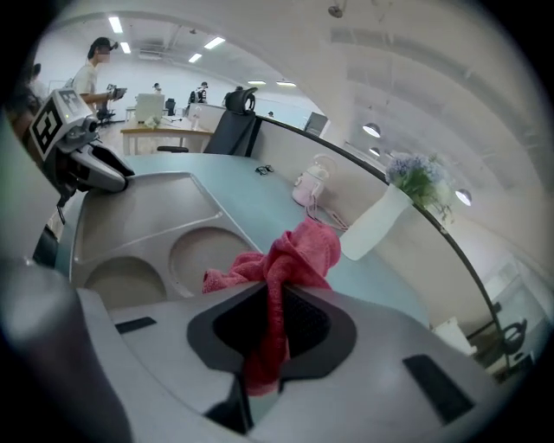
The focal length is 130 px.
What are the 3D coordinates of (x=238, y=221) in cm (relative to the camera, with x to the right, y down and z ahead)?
(-9.4, 1.2, 30.1)

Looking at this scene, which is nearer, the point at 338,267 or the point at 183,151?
the point at 338,267

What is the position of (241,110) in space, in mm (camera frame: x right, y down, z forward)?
(-202, -587, 580)

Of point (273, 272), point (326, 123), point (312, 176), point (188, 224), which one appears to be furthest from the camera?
point (326, 123)

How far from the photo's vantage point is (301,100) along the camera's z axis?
3961mm

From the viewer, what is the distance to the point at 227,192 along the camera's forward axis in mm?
371

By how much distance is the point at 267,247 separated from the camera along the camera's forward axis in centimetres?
27.8

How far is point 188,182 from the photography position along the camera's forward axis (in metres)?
0.201

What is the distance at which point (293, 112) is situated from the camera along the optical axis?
4302 mm

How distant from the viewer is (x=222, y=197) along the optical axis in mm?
346

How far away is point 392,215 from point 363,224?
8.0 centimetres

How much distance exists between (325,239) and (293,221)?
273 millimetres

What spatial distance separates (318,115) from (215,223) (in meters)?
5.844

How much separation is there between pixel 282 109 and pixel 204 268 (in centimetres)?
610.3

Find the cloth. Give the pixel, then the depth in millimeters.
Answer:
(294, 252), 103 millimeters

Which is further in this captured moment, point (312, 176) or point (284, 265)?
point (312, 176)

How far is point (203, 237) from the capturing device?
0.449ft

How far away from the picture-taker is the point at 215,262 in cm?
12.4
